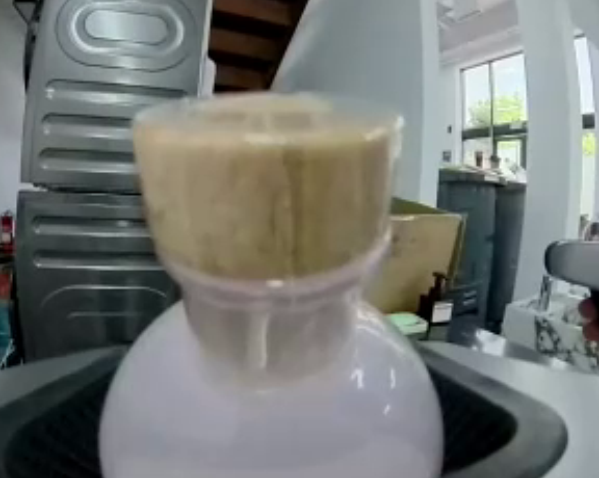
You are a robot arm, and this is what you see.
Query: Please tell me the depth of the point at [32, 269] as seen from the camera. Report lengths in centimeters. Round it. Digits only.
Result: 67
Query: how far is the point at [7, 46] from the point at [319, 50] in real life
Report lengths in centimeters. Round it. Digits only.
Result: 351
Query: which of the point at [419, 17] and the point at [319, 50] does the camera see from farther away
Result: point at [319, 50]
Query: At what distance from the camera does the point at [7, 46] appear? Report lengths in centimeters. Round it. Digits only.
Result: 220
